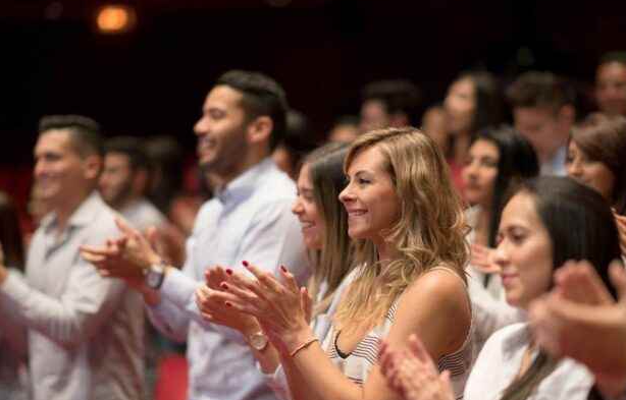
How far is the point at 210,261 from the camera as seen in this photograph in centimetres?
363

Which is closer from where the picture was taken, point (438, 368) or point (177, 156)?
point (438, 368)

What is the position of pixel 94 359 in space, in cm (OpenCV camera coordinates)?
(-67, 49, 379)

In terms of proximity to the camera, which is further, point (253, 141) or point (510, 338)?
point (253, 141)

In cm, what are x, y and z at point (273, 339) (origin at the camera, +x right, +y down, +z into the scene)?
(-8, 28, 245)

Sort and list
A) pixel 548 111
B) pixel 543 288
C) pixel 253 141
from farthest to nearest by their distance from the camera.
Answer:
pixel 548 111 → pixel 253 141 → pixel 543 288

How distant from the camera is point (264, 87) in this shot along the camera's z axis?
3.84m

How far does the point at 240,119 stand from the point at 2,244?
107cm

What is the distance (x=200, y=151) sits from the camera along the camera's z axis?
3.85 metres

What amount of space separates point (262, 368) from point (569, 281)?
1272 mm

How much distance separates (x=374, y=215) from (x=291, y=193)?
3.40 ft

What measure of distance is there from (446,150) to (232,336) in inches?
110

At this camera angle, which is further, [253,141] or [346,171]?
[253,141]

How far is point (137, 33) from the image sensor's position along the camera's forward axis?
31.4 ft

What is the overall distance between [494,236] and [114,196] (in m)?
2.82

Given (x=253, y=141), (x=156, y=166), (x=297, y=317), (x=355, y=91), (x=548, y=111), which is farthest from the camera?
(x=355, y=91)

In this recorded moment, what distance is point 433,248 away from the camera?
256 centimetres

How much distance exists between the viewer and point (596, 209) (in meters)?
2.06

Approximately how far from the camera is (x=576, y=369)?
197 cm

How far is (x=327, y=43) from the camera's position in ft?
31.2

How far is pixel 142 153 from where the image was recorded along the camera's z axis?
641cm

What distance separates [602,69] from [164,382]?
255 centimetres

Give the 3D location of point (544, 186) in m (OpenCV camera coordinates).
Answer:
(0.39, -0.02, 2.10)
